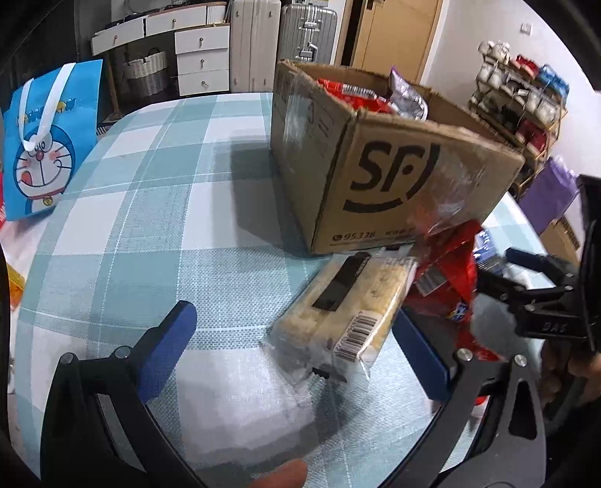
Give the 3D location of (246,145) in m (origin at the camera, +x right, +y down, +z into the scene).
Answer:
(-0.061, -0.110, 0.241)

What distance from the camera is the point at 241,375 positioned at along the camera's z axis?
11.3cm

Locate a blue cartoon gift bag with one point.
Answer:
(47, 138)

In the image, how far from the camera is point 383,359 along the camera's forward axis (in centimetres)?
12.8

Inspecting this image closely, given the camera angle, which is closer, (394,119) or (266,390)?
(394,119)

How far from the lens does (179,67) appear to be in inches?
39.64

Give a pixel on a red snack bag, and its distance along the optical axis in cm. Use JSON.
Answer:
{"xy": [452, 279], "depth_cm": 10.9}

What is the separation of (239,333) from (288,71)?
18.9 centimetres

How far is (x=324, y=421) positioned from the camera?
10.3 centimetres

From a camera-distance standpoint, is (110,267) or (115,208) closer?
(110,267)

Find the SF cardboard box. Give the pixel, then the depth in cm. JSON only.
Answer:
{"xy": [380, 169], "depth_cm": 10.7}

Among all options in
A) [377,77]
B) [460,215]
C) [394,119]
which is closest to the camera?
[394,119]

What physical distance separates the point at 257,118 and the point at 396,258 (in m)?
0.269

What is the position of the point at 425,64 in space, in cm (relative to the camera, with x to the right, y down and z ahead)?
(133.0, -185.0, 162.2)

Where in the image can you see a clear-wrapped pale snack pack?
(344, 316)

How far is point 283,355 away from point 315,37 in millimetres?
1624

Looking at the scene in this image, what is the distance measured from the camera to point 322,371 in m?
0.097

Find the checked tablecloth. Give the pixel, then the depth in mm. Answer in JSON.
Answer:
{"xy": [141, 210], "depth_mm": 168}

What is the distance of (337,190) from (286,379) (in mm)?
106

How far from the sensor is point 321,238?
0.144 m

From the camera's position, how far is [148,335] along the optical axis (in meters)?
0.071

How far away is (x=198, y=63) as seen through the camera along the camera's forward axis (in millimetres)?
1038
